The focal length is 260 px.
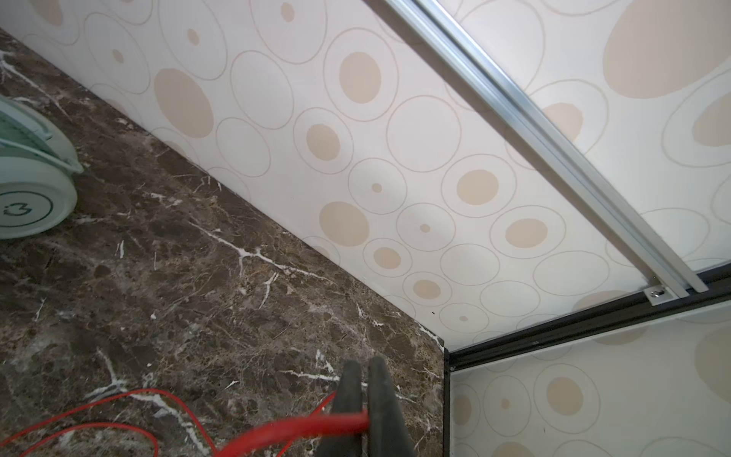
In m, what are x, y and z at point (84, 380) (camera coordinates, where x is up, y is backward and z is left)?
(-0.160, -0.284, 0.312)

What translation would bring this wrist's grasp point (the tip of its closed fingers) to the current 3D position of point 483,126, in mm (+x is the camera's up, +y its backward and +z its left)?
(173, -242, -156)

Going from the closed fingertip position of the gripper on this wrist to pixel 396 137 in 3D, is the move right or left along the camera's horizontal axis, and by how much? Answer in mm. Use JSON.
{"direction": "right", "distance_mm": 48}

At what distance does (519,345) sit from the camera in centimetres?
53.3

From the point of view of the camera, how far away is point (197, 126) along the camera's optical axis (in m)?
0.455

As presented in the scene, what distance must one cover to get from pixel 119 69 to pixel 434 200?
56.1cm

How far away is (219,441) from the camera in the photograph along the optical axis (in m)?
0.319

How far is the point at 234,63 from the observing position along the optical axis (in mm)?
374

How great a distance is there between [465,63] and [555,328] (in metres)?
0.485

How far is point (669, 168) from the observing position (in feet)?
1.014

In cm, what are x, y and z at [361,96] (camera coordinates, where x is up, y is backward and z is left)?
(16.8, -35.6, 0.6)

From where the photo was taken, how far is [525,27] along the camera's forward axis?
0.267 meters

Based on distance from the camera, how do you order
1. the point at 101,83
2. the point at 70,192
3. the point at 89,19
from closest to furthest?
the point at 70,192 → the point at 89,19 → the point at 101,83

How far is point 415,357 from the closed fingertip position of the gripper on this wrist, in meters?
0.528

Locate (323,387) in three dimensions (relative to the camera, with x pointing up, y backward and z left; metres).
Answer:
(-0.249, -0.422, 0.068)

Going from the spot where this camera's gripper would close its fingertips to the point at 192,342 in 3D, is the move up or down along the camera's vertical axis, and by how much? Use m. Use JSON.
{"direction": "down", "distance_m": 0.101}

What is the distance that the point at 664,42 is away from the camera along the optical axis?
9.76 inches

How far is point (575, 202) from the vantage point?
0.363 m

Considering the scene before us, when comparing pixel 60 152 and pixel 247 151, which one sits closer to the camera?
pixel 60 152

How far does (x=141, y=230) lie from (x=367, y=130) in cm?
37.1

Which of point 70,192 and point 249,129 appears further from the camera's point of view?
point 249,129

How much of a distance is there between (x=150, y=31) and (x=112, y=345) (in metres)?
0.409

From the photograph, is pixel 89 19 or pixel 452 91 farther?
pixel 89 19

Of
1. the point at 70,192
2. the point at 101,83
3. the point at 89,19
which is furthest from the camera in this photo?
the point at 101,83

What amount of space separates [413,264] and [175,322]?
1.319 feet

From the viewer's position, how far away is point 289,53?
0.347m

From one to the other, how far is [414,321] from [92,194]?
24.75 inches
